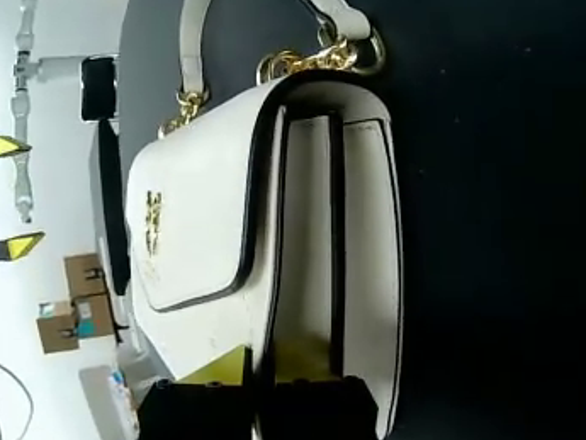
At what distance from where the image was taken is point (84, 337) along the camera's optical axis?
6.926 ft

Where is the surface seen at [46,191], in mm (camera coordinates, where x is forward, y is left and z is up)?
(2237, 1843, 210)

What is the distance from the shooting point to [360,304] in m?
0.115

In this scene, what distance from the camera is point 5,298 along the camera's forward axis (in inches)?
78.83

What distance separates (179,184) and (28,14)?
7.914 ft

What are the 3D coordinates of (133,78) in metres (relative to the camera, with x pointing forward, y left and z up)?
(0.487, 0.244, 0.220)

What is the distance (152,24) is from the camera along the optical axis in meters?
0.371

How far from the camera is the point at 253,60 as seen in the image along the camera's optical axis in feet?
0.592

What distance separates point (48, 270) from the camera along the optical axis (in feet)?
7.302

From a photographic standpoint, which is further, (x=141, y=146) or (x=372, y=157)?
(x=141, y=146)

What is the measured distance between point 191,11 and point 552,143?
249 mm

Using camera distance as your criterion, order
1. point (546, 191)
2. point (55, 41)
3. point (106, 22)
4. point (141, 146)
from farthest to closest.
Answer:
point (106, 22) → point (55, 41) → point (141, 146) → point (546, 191)

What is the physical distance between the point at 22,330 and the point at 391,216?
2.975 m

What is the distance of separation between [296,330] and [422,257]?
45 millimetres

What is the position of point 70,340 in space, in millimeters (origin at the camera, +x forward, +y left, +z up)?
(2034, 1513, -855)

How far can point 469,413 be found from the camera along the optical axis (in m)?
0.094

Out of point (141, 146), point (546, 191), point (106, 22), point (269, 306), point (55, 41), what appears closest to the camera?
point (546, 191)

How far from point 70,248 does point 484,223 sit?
2.844 meters

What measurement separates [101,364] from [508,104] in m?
3.120

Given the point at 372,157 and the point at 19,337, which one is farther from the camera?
the point at 19,337

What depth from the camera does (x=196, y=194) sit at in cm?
11.7

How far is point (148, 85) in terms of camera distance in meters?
0.397
